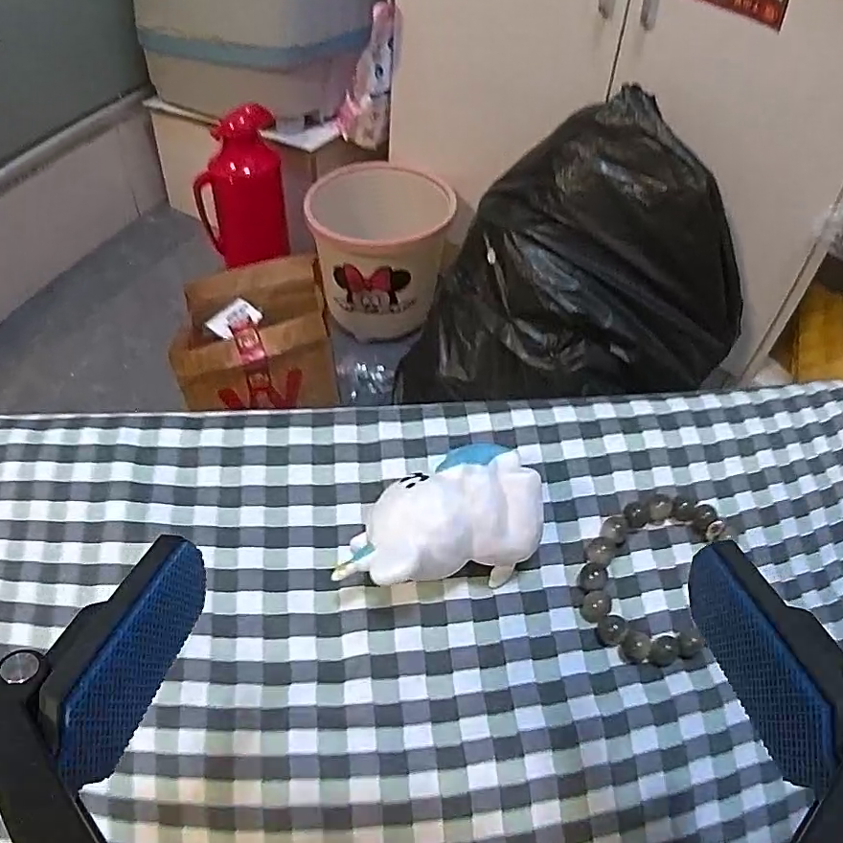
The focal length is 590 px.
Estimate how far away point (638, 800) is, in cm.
16.2
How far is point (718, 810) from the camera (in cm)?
15.6
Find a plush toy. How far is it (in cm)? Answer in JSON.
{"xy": [481, 503], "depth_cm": 19.8}
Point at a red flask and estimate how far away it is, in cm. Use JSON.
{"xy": [241, 178], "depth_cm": 82.4}
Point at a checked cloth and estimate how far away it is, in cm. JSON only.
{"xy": [359, 771], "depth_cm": 16.6}
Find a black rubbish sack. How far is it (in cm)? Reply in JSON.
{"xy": [593, 278], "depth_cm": 70.4}
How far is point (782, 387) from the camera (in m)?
0.29
